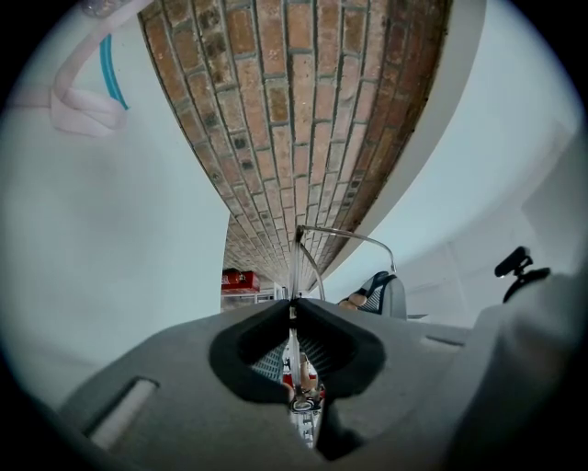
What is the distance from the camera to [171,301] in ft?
0.76

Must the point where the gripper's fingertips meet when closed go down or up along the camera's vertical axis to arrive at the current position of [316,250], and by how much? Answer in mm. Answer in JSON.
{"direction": "down", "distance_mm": 93}

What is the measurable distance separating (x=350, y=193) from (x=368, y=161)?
17.7 cm

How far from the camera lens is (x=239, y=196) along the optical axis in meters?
0.53

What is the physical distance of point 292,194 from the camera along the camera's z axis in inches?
22.25

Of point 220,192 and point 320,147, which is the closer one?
point 320,147

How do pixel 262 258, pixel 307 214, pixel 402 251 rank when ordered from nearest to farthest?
1. pixel 307 214
2. pixel 402 251
3. pixel 262 258

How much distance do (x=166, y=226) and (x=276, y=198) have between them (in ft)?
1.35

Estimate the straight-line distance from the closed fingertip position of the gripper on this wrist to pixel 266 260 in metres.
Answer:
1.23

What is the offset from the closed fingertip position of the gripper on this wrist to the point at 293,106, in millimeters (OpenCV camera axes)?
(-8, -375, 165)

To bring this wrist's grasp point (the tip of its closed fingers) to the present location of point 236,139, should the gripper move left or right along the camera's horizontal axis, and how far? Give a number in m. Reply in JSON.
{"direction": "left", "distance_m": 0.168}

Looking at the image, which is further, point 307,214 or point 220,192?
point 307,214

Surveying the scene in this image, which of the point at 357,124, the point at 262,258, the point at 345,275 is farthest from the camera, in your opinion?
the point at 345,275

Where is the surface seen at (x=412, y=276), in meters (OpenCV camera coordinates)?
(1.413, 0.503, 1.325)

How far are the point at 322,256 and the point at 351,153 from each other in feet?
3.54

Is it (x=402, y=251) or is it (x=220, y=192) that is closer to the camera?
(x=220, y=192)

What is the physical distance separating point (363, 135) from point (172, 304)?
687 mm

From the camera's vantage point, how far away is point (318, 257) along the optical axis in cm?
138.3

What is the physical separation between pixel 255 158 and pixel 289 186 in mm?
170

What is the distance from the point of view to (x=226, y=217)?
0.56 meters

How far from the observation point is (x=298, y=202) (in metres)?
0.62

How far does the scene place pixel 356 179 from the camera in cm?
52.4

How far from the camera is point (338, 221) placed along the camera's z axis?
2.678 feet

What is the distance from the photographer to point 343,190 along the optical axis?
57.7 cm

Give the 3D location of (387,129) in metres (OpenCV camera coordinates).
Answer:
(0.298, -0.335, 0.329)

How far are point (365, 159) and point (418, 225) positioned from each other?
498mm

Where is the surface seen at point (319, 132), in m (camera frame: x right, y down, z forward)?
(0.074, -0.294, 0.347)
